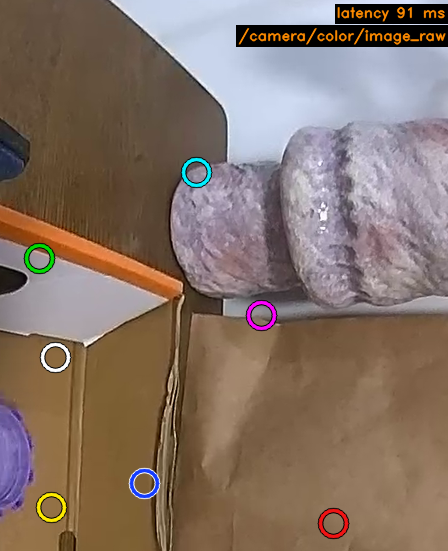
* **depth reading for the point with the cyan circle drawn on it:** 40 centimetres.
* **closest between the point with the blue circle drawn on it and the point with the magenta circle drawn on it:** The point with the blue circle drawn on it.
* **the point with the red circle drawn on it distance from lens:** 31 centimetres.
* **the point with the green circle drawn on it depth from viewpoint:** 19 centimetres.
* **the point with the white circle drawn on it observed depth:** 27 centimetres.
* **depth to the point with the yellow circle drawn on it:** 25 centimetres.
